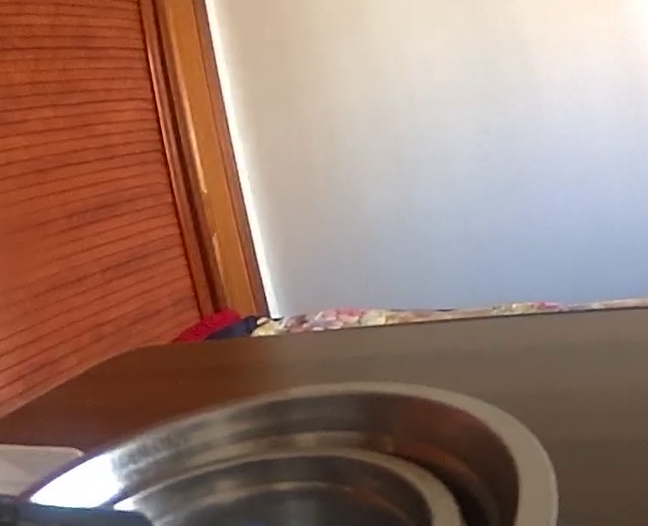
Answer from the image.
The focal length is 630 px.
Depth estimate for the spot at pixel (501,263), please.
Answer: 212 centimeters
What's the depth to the spot at pixel (295,68)?
Answer: 236 centimeters
Relative to the spot at pixel (49,380), how far back does the spot at pixel (495,150) sit?
Answer: 97 centimeters
Relative to the camera, is the spot at pixel (207,247) nearer than the spot at pixel (262,123)? Reply YES or NO.
Answer: YES
How far is the spot at pixel (81,123) from me, looking through this camera?
Answer: 123 centimeters
The spot at pixel (262,123) and the spot at pixel (81,123): distance?
Answer: 130 centimeters
